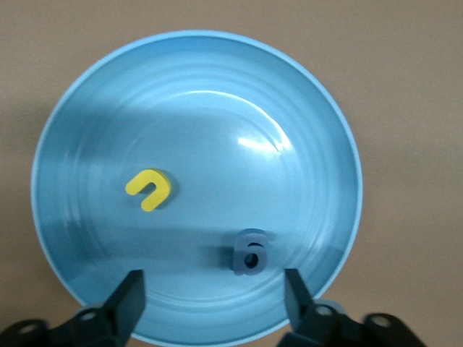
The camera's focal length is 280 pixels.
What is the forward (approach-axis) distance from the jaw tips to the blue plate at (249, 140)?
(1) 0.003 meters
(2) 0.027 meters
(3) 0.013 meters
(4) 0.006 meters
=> (2)
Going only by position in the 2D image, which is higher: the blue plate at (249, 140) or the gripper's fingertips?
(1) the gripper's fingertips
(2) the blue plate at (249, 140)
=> (2)
